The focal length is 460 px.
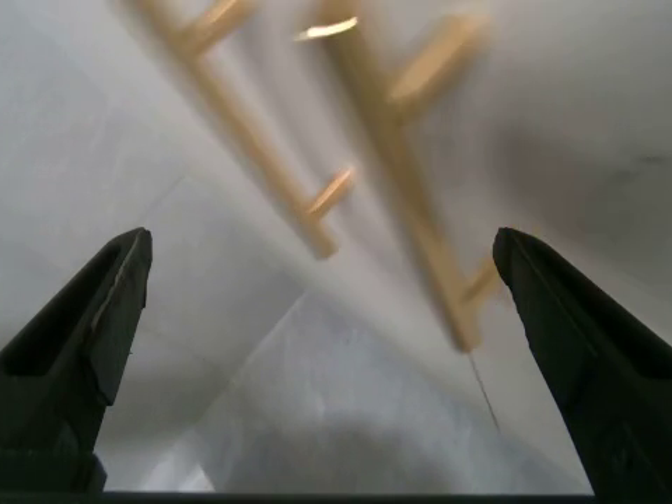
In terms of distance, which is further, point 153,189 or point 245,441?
point 245,441

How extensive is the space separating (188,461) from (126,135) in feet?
2.177

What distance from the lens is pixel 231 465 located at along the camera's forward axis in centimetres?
83.7

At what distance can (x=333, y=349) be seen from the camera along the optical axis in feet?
2.580

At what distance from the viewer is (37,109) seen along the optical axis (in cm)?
48.5

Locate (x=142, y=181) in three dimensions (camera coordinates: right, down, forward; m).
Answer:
(-0.258, -0.094, 0.589)

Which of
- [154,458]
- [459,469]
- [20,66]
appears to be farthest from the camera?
[154,458]

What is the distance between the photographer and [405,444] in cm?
67.3

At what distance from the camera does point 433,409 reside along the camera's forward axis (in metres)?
0.678

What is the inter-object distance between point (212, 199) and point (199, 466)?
0.546 m

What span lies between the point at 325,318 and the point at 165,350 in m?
0.280

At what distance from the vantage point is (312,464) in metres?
0.742

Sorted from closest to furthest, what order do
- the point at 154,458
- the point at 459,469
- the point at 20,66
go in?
the point at 20,66 < the point at 459,469 < the point at 154,458

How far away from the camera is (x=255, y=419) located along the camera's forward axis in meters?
0.842

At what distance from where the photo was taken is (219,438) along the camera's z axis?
0.877m

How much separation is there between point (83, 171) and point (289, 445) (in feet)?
1.781

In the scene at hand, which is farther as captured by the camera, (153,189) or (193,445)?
(193,445)

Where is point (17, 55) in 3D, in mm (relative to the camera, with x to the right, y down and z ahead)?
(-337, -209, 453)

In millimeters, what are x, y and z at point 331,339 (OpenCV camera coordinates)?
(-10, 151, 796)

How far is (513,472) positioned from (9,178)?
715 millimetres

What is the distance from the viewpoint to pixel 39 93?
0.480 meters

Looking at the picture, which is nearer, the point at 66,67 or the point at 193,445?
the point at 66,67

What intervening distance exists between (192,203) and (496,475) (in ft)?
1.813
